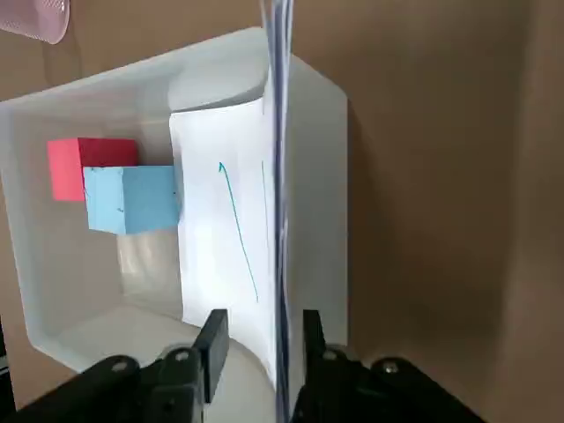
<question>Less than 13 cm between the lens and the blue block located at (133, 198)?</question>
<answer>No</answer>
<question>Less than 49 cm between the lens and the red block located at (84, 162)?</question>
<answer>Yes</answer>
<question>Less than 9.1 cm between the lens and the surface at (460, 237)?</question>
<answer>No</answer>
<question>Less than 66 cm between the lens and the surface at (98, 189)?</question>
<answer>Yes</answer>
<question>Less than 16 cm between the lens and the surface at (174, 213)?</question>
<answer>No</answer>
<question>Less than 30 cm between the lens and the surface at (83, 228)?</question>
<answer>No</answer>
